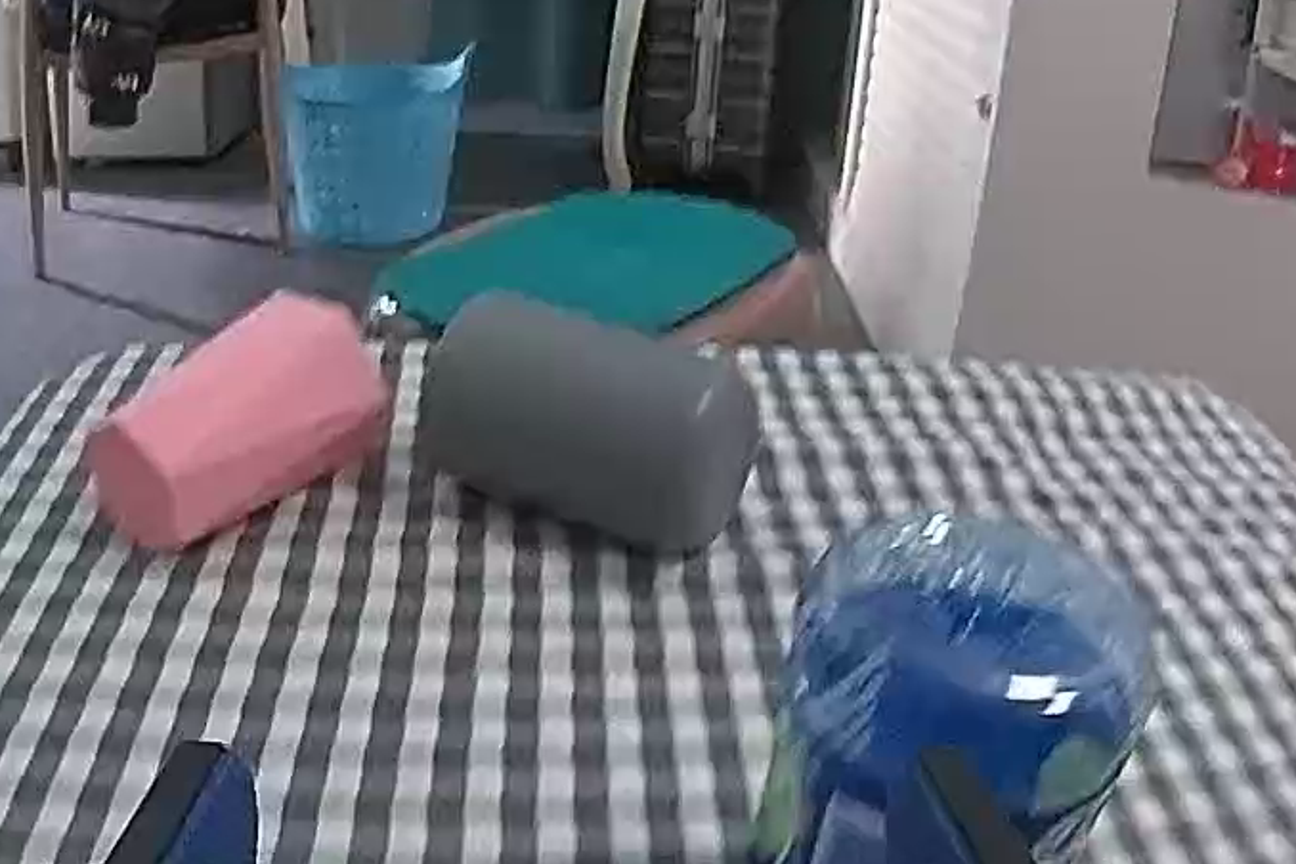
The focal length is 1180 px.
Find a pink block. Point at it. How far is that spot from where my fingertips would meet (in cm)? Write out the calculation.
Where the fingertips would meet: at (569, 771), depth ≈ 13.1 cm
Pink block: at (278, 402), depth ≈ 40.0 cm
Ahead = object depth - fingertip depth = 40.0 - 13.1 = 26.9 cm
Right of the fingertips ≈ -10.1 cm
Down from the fingertips ≈ -5.6 cm
Straight-line distance = √(ahead² + right² + down²) = √(26.9² + (-10.1)² + (-5.6)²) = 29.3 cm
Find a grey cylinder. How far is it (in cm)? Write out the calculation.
Location: (553, 410)
Edges: (424, 375), (748, 471)
Size in the image = √((748 - 424)² + (471 - 375)²) = 338 px
Real size ≈ 11.7 cm
Distance = focal length × real size / size in the image = 1180 × 11.7 / 338 = 40.8 cm
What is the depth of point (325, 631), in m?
0.36
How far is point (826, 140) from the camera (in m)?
2.36
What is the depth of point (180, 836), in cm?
9.6
